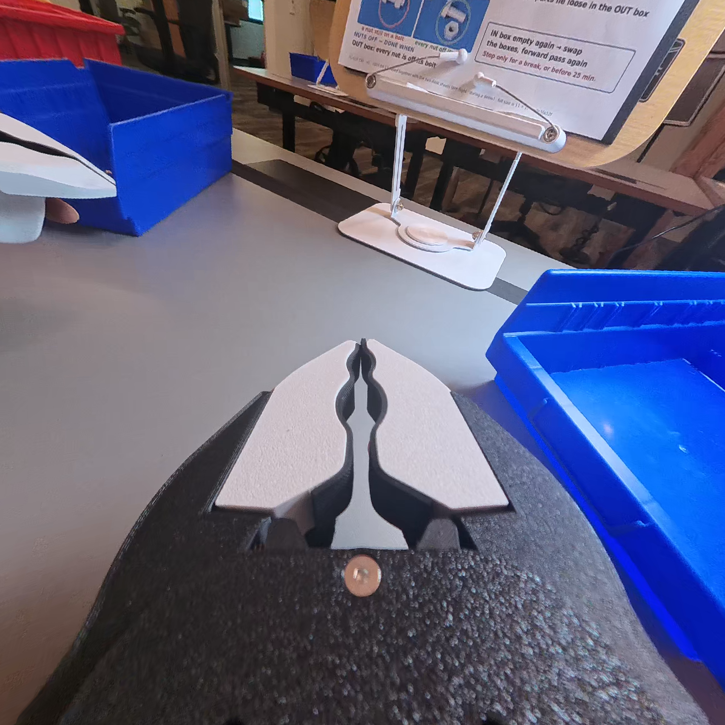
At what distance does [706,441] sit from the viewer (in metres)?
0.263

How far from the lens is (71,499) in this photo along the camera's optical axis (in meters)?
0.158

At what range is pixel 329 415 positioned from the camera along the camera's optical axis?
87mm

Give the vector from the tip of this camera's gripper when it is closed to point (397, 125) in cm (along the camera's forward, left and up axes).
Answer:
(22.0, -4.3, 27.6)

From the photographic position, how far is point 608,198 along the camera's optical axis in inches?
50.68

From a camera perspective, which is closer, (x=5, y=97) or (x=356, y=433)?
(x=356, y=433)

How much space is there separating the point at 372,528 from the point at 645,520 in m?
0.137

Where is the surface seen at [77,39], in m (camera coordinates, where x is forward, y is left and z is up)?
(0.544, 0.508, 0.577)

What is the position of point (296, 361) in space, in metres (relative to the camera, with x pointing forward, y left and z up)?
(0.249, 0.054, 0.000)

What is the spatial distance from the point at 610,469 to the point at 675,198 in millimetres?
1563

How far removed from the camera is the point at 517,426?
24.2 centimetres

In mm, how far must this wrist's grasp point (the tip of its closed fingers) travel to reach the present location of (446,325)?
198

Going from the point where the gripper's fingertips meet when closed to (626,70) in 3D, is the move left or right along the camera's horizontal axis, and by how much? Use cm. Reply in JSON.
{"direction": "right", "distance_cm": 21.9}

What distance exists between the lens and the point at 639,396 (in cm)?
28.8

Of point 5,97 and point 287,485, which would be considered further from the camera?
point 5,97

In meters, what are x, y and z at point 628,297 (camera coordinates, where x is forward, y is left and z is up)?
(0.247, -0.216, 0.053)

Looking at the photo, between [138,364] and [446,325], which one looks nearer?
[138,364]

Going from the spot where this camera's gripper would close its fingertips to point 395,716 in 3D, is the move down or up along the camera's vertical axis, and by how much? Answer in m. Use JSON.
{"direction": "down", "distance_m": 0.051}

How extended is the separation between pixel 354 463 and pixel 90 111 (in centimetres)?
64.1

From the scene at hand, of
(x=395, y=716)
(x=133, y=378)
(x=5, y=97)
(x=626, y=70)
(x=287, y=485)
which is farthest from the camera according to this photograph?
(x=5, y=97)

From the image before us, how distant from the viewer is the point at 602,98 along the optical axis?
0.864 feet

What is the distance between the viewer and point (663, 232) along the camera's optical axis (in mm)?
1438

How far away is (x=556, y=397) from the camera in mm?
196

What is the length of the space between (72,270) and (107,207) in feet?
0.236

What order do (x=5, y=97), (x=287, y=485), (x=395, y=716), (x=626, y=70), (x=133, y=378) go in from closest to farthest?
(x=395, y=716), (x=287, y=485), (x=133, y=378), (x=626, y=70), (x=5, y=97)

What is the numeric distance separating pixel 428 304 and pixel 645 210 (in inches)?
57.76

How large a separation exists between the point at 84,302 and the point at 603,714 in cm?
35.3
